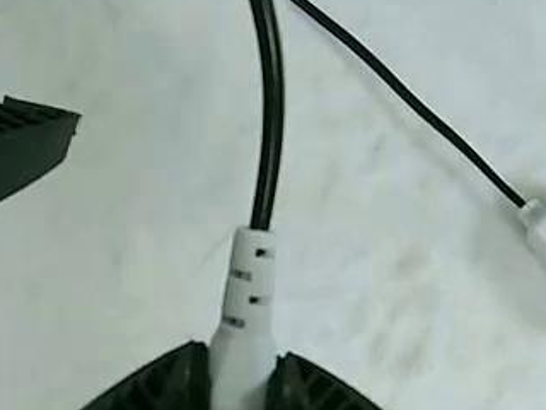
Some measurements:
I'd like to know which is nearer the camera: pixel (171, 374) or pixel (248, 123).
Pixel (171, 374).

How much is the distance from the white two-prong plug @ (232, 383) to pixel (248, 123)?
21.0 cm.

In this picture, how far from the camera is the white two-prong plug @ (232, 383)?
13.0 cm.

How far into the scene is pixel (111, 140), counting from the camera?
32.9 cm.

